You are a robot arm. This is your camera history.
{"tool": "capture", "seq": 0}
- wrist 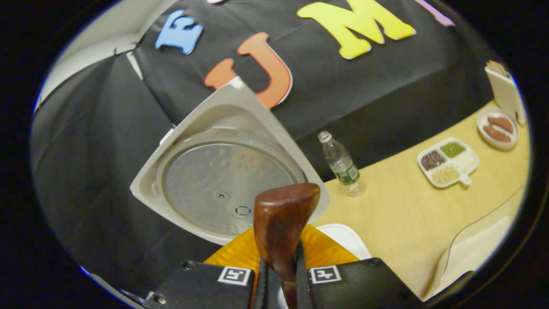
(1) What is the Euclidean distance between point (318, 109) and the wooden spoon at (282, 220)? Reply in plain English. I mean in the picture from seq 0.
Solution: My estimate is 20.1 inches.
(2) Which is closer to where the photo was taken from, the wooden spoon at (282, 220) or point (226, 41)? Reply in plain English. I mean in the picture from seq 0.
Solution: That's the wooden spoon at (282, 220).
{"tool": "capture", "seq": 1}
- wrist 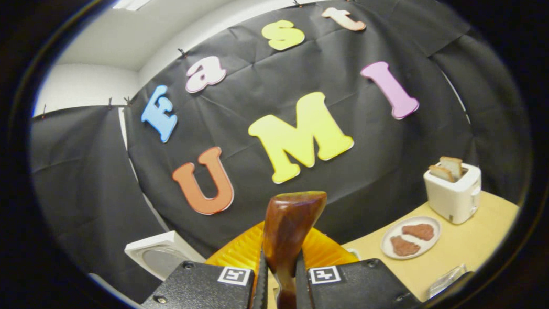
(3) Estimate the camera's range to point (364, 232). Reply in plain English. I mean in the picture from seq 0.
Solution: It's about 12.2 inches away.
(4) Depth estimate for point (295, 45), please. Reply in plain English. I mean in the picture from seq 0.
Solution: Roughly 17.5 inches.
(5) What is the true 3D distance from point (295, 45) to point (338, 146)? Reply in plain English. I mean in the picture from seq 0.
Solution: It comes to 15.7 inches.
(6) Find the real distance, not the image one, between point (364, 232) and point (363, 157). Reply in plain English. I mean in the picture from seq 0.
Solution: Straight line: 12.6 inches.
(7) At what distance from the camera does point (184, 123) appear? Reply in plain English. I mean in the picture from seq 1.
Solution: Roughly 29.5 inches.
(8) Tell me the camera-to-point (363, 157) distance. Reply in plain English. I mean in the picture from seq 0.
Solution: It's 21.2 inches away.
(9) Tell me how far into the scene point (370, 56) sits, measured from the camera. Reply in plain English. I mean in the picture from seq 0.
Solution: It's 15.6 inches away.
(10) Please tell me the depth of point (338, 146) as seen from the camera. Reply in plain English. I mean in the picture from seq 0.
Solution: Point (338, 146) sits about 15.1 inches away.
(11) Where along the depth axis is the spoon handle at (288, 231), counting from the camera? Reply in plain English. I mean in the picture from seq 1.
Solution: About 3.0 inches.
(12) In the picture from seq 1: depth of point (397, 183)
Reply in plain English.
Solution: About 21.9 inches from the camera.
